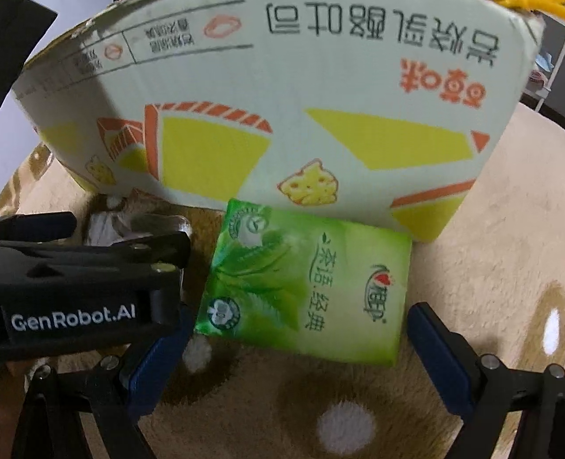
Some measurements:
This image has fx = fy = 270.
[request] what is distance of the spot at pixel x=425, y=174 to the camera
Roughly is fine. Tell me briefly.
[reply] Approximately 8 centimeters.
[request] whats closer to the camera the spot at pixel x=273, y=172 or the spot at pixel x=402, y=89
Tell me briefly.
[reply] The spot at pixel x=402, y=89, I think.
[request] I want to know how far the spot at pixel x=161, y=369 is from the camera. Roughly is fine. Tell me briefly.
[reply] 8 centimeters, roughly.
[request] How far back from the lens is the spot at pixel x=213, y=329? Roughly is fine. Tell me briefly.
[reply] Somewhere near 9 centimeters.
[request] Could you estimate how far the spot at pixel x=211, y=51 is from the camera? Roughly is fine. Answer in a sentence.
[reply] The camera is 6 centimeters from the spot at pixel x=211, y=51.
